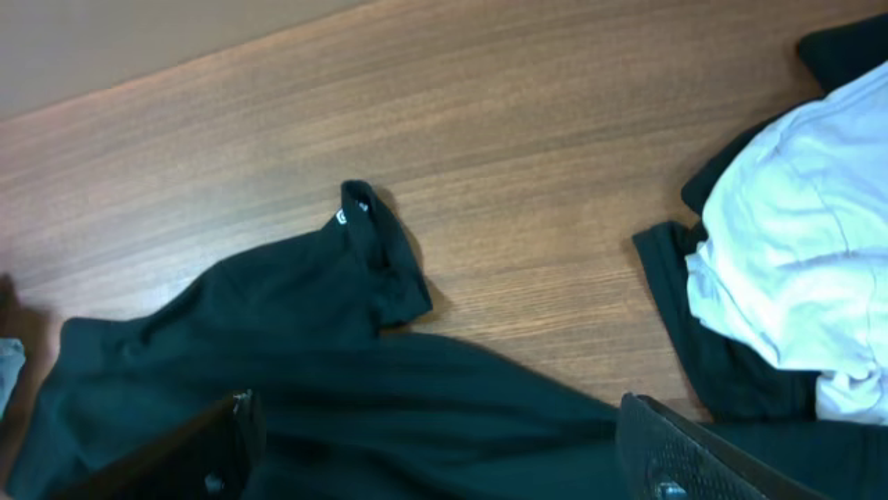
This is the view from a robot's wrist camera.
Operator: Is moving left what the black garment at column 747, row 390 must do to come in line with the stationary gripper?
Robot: yep
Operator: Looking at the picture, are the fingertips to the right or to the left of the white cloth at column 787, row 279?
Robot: left
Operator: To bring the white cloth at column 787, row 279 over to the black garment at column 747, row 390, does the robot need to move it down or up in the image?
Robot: down
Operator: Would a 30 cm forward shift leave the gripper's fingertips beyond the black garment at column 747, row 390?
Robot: yep
